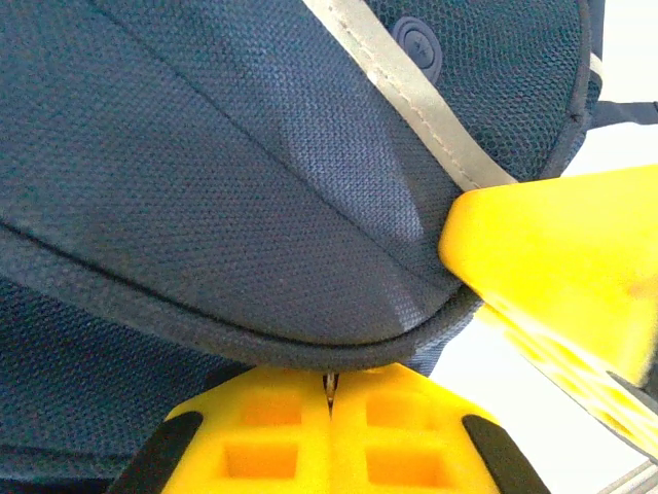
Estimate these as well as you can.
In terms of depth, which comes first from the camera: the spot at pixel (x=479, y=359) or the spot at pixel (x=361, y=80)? The spot at pixel (x=361, y=80)
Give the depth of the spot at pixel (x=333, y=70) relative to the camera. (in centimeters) 6.6 cm
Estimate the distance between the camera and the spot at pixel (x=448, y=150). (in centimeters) 7.8 cm
